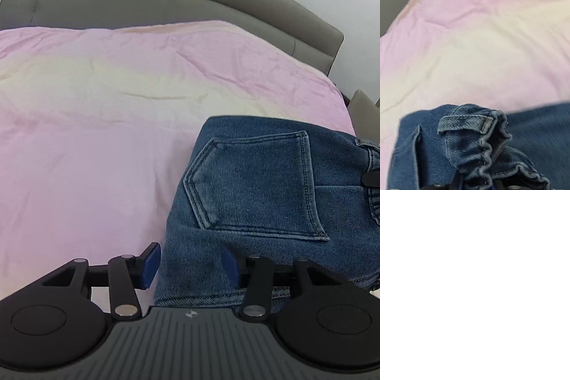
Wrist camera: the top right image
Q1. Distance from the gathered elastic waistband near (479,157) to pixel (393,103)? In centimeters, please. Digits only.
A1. 41.3

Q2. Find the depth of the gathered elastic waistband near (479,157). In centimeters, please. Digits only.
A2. 12.4

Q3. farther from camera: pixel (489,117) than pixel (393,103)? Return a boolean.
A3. false

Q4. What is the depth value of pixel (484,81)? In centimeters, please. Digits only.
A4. 37.2

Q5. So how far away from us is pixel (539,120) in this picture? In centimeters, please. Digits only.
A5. 27.5

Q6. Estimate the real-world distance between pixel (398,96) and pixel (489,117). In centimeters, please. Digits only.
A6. 40.5

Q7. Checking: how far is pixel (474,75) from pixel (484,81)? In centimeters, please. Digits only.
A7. 3.0

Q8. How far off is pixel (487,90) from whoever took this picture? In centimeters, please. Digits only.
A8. 35.8

